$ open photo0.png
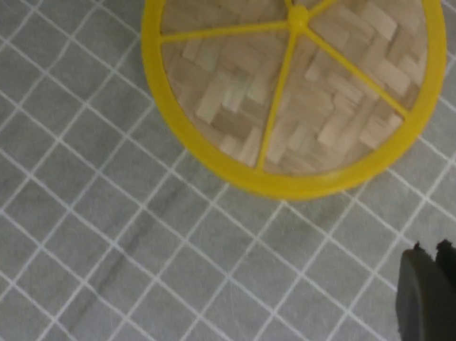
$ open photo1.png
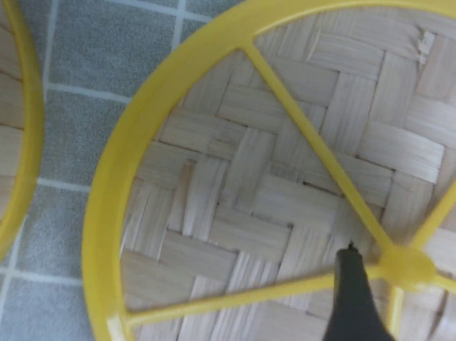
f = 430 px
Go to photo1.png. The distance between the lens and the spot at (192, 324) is 16.7 centimeters.
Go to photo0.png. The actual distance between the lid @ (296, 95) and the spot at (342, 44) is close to 5.4 centimeters.
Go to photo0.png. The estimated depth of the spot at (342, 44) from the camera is 32.4 centimeters.
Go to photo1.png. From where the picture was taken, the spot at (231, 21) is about 17.2 centimeters away.
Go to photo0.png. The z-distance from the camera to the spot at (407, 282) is 9.4 centimeters.
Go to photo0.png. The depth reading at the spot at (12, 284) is 40.0 centimeters.
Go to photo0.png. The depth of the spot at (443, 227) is 36.4 centimeters.
